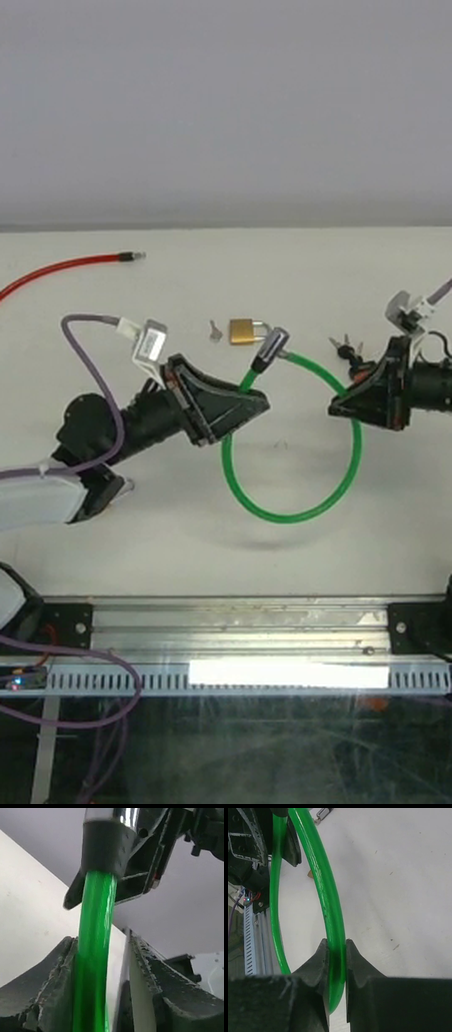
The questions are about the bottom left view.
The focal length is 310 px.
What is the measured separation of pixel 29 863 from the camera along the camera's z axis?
662 millimetres

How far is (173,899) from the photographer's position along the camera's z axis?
0.761m

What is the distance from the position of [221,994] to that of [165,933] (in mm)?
363

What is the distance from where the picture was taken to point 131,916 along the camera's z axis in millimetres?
796

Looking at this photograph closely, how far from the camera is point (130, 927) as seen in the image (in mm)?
812

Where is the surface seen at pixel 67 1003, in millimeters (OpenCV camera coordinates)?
(-10, 20, 74)

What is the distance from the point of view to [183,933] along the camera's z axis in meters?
0.802

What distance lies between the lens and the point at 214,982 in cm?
44.6

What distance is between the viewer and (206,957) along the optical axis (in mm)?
475

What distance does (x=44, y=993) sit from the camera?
0.081 m

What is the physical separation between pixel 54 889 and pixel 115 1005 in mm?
274

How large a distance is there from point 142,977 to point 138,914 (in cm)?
69.8

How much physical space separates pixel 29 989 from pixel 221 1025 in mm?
61

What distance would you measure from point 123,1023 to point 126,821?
0.463 meters

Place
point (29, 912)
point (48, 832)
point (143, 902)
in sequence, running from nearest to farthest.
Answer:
point (29, 912), point (48, 832), point (143, 902)

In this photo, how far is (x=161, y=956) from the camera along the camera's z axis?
2.752 ft

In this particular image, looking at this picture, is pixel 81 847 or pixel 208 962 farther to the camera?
pixel 81 847

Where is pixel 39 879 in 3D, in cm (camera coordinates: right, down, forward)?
(-15.2, -8.6, 64.5)

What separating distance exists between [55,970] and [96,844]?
0.043 m

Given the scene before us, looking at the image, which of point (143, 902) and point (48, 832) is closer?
point (48, 832)

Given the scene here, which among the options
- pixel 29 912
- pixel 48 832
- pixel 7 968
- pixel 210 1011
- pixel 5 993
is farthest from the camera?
pixel 48 832

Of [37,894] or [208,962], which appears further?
[37,894]

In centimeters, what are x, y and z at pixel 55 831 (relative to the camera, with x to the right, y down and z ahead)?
(-13.2, -20.6, 71.2)
